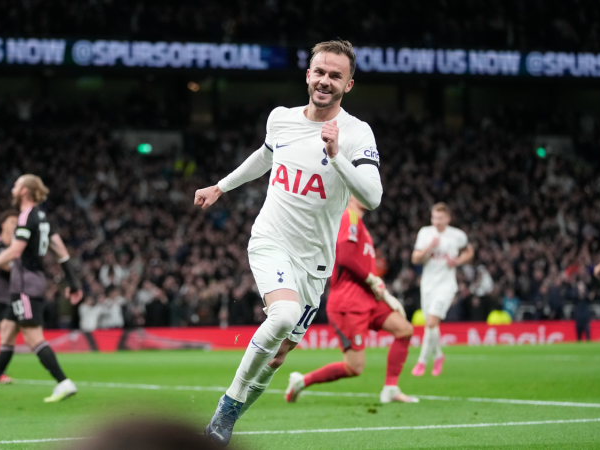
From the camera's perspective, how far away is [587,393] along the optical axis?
10.3 m

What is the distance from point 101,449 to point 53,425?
671cm

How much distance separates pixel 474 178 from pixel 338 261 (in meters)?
23.9

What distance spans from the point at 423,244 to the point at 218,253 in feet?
40.7

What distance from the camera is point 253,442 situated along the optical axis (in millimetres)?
6698

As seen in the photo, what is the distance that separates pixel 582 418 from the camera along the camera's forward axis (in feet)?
25.6

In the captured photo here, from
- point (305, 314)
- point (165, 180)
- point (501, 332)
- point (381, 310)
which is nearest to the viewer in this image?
point (305, 314)

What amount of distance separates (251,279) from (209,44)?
8.99 metres

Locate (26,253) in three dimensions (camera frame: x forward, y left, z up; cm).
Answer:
(978, 296, -31)

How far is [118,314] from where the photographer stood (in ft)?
75.5

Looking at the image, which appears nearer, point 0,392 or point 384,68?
point 0,392

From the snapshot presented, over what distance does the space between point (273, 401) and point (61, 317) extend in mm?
14053

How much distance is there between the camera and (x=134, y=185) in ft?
94.4

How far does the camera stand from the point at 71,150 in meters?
29.5

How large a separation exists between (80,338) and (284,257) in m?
16.7

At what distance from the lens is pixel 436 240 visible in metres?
13.6

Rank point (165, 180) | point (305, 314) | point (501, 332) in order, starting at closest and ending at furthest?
point (305, 314) → point (501, 332) → point (165, 180)

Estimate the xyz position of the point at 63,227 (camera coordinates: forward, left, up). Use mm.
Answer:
(25655, 6726, -71)

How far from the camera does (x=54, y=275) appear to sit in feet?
77.4

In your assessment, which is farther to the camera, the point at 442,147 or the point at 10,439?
the point at 442,147

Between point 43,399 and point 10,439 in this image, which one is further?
point 43,399

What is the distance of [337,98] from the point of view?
20.0 ft

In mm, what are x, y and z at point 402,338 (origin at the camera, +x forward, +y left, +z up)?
(9751, -1111, -1230)
